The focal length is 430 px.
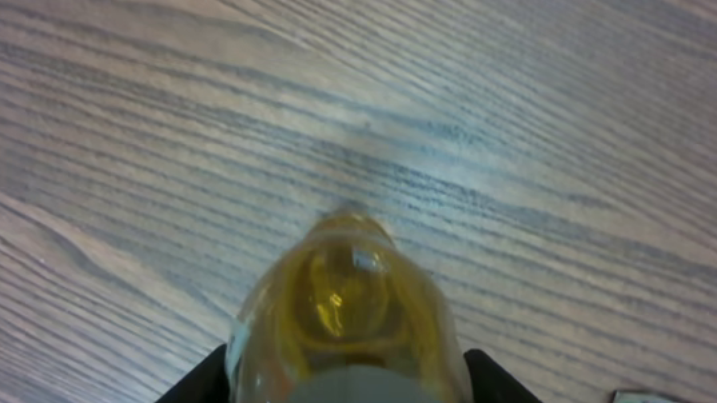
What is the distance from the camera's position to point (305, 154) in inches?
7.75

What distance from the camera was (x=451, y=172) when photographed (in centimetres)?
19.8

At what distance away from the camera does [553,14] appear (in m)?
0.198

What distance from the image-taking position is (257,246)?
0.197 metres

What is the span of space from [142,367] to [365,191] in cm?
13.0

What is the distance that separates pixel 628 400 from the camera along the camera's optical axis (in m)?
0.192

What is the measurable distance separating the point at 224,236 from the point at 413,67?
11.5 centimetres

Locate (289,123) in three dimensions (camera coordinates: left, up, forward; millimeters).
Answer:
(31, 35, 197)

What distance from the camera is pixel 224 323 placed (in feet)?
0.646

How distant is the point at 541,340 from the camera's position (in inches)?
7.82

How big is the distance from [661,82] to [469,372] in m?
0.190

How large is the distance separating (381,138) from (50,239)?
6.18 inches

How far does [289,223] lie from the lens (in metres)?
0.197

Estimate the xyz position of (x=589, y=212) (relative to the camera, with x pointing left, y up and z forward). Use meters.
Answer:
(-0.107, -0.005, 0.199)

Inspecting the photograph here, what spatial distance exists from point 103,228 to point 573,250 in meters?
0.216

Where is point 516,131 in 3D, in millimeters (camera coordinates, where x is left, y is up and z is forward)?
(-72, 32, 198)

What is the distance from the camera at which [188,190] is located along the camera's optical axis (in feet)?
0.644

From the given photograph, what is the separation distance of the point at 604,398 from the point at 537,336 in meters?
0.044
